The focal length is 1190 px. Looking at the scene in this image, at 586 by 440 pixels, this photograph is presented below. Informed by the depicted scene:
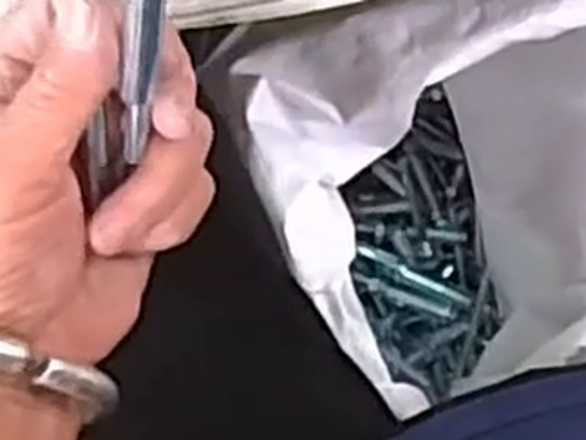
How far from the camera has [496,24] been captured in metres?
0.523

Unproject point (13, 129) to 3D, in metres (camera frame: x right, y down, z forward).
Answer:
(-0.079, -0.026, 0.350)

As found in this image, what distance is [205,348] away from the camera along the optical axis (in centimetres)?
43.9

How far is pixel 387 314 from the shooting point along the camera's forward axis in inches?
30.16

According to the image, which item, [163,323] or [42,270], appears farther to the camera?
[163,323]

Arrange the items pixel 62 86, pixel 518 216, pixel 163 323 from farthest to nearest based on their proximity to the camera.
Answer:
pixel 518 216, pixel 163 323, pixel 62 86

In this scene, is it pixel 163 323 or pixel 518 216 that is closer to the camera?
pixel 163 323

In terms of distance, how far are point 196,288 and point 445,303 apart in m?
0.351

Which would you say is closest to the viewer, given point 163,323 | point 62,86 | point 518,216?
point 62,86

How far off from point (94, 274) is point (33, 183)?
4.9cm

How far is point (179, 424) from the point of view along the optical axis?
429 millimetres

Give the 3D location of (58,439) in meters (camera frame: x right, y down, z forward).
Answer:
(-0.073, 0.068, 0.392)

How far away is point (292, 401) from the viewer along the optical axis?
0.455m

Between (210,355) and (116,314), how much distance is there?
0.055m

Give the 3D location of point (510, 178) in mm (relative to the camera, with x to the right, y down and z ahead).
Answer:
(121, -23, 658)

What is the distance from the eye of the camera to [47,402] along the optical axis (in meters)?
0.389

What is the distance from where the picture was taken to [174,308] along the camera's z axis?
0.436m

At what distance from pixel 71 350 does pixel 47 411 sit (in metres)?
0.021

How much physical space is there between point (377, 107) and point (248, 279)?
121 mm

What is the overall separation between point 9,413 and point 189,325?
0.080 metres

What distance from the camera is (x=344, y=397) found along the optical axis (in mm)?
491

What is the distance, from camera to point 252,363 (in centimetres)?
44.8
